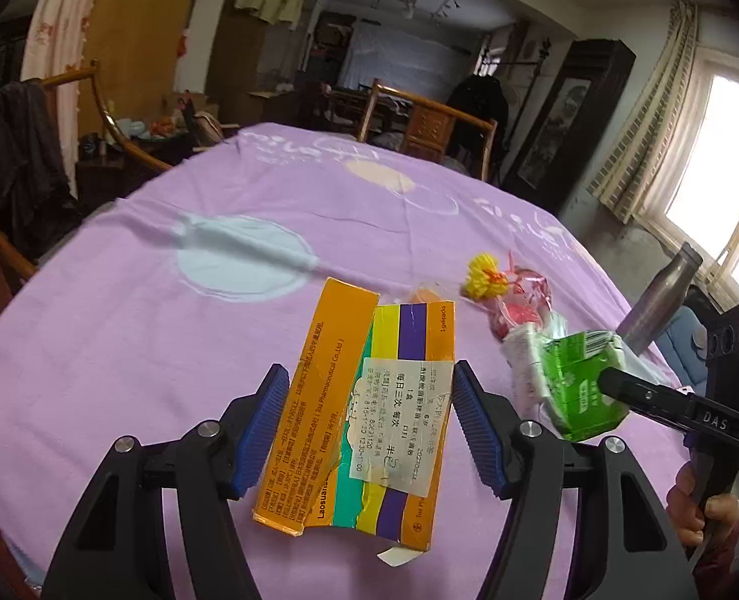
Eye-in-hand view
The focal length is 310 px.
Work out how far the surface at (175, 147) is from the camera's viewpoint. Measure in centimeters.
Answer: 135 centimeters
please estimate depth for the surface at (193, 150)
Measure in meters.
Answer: 1.15 meters
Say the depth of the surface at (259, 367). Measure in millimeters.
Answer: 198 millimeters
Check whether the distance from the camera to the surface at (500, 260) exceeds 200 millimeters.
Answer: yes
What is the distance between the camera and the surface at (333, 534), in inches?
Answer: 5 inches
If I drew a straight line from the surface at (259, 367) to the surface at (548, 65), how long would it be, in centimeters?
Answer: 308 centimeters
